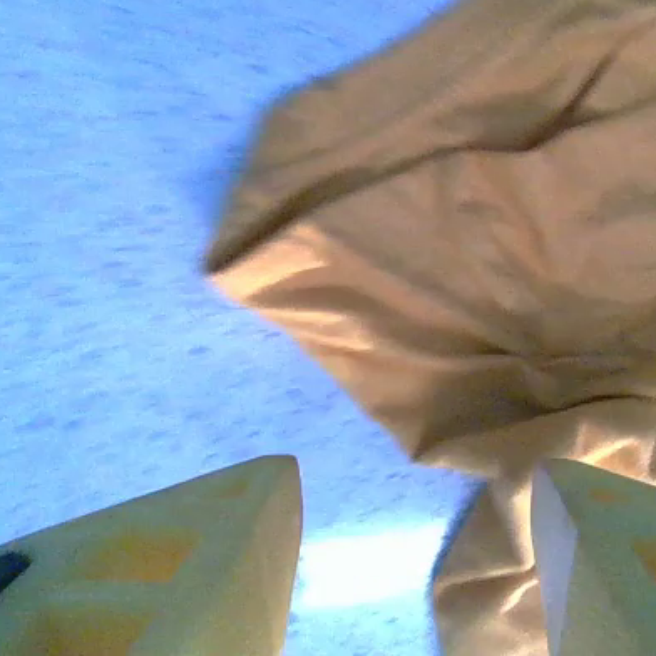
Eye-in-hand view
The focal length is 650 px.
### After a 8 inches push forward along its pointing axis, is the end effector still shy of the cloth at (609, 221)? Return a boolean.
False

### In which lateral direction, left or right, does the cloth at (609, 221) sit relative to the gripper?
Right for the cloth at (609, 221).

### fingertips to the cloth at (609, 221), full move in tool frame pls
It's 2.7 inches right, 0.8 inches down and 5.6 inches forward in the gripper's frame.

